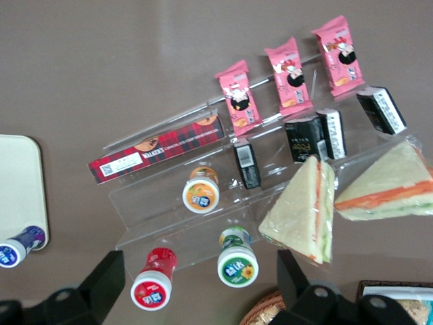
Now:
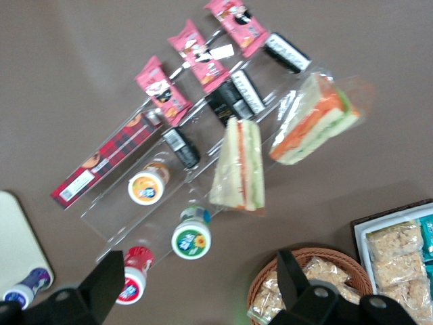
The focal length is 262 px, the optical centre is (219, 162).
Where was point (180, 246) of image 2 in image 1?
[226, 270]
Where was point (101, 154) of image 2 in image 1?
[159, 141]
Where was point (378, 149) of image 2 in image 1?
[412, 222]
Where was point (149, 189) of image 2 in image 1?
[204, 198]
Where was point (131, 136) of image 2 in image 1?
[198, 135]
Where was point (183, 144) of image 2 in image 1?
[252, 163]
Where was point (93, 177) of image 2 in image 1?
[141, 161]
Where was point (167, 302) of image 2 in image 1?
hidden
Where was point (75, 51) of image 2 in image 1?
[160, 23]
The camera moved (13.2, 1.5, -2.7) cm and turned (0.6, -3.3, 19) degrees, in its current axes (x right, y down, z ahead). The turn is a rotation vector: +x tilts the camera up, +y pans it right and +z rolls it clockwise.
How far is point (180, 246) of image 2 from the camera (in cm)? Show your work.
Same point in image 1: (226, 270)
Lens distortion: small
With the camera's turn undone = (226, 270) rotated by (-0.6, 3.3, -19) degrees = (277, 263)
Parallax in x = 277 - 180 = 97 px
Pixels from centre = 277 - 219 = 58 px
Depth = (focal length * move right - pixels from centre * move ahead) / parallax = (262 * 13.2 - 58 * (-2.7)) / 97 = (3458.4 - (-156.6)) / 97 = 3615 / 97 = 37.3 cm
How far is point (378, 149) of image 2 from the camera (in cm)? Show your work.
Same point in image 1: (412, 222)
Lens distortion: small
With the camera's turn undone = (412, 222) rotated by (-0.6, 3.3, -19) degrees = (447, 156)
Parallax in x = 447 - 378 = 69 px
Pixels from centre = 447 - 219 = 228 px
Depth = (focal length * move right - pixels from centre * move ahead) / parallax = (262 * 13.2 - 228 * (-2.7)) / 69 = (3458.4 - (-615.6)) / 69 = 4074 / 69 = 59.0 cm
